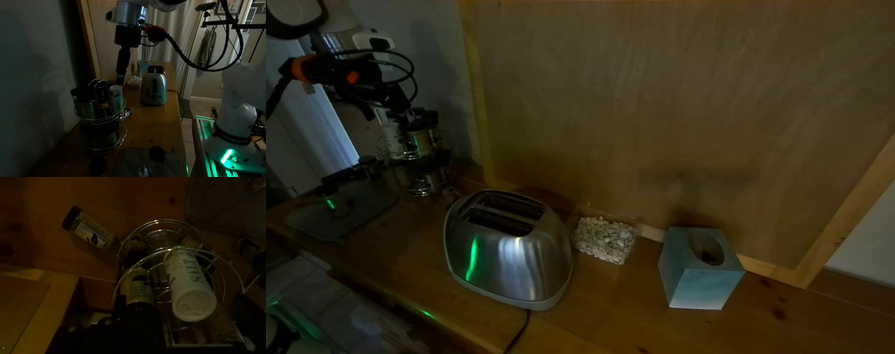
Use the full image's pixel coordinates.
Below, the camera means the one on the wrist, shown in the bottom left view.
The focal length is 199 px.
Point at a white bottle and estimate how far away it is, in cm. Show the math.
Pixel: (188, 283)
Edges: (169, 291), (205, 276)
Size in the image = √((205 - 169)² + (291 - 276)²) = 39 px
Physical size ≈ 3.8 cm
Depth = focal length × physical size / size in the image = 199 × 3.8 / 39 = 19.4 cm
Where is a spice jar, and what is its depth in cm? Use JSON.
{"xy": [91, 231], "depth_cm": 34.3}
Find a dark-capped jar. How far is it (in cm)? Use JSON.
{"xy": [139, 290], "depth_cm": 21.0}
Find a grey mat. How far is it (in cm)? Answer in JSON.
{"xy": [243, 206], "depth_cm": 36.5}
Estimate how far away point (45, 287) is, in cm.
38.2
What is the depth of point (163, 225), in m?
0.380
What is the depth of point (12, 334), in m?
0.288
